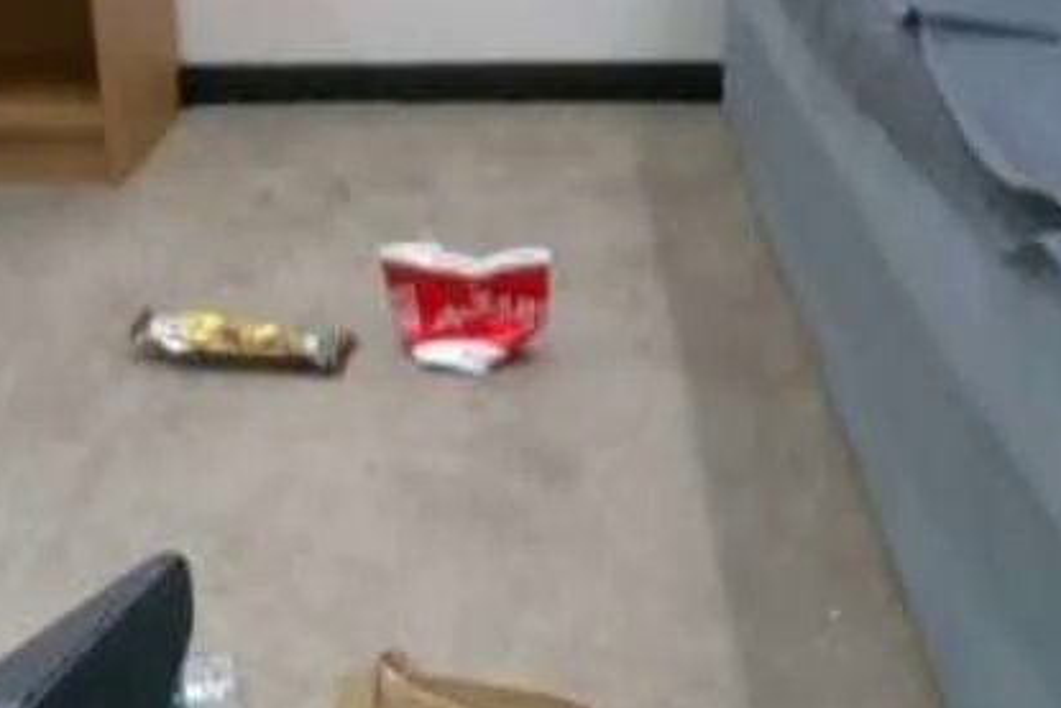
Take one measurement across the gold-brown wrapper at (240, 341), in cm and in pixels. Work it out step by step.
Real size ~ 20.7 cm
Opposite edges: (131, 335), (353, 348)
Size in the image = sqrt((353 - 131)**2 + (348 - 335)**2) = 222 px
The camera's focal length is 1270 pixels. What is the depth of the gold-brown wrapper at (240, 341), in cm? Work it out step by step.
Distance from the camera = focal length * real size / size in the image = 1270 * 20.7 / 222 = 118.4 cm
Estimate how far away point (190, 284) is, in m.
1.33
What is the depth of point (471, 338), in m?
1.18
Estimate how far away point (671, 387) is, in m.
1.15
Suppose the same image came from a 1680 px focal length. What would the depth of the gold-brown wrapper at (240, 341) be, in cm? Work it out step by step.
Distance from the camera = focal length * real size / size in the image = 1680 * 20.7 / 222 = 156.6 cm
